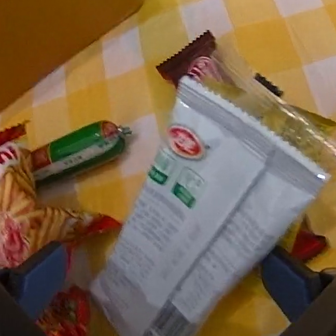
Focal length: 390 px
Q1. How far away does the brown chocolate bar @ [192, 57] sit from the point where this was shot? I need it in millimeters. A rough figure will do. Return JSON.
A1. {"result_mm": 204}

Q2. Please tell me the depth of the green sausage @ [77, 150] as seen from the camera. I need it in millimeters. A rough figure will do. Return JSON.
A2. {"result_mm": 205}

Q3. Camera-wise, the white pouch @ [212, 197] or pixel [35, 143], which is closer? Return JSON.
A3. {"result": "white pouch @ [212, 197]"}

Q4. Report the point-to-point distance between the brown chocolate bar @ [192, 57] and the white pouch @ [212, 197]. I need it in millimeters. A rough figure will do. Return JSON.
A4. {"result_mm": 93}

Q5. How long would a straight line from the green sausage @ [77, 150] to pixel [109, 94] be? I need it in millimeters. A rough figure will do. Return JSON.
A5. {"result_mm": 45}

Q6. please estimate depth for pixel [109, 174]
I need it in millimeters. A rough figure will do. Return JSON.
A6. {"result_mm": 217}

